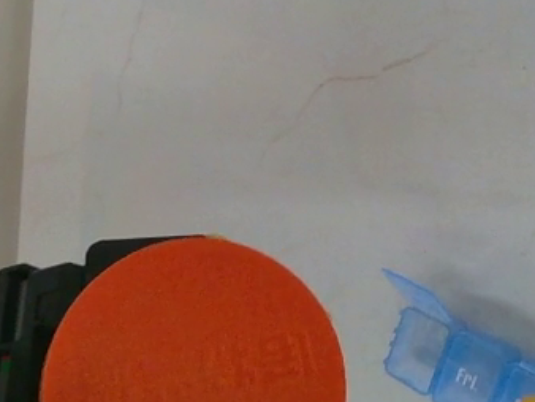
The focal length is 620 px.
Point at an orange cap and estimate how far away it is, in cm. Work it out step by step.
Location: (193, 390)
Edge pixels: (41, 394), (344, 394)
Size in the image = 344 - 41 = 303 px
Physical size ≈ 4.7 cm
Depth = focal length · physical size / size in the image = 620 · 4.7 / 303 = 9.6 cm
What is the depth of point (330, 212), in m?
0.374
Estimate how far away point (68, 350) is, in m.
0.100
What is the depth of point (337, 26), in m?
0.374
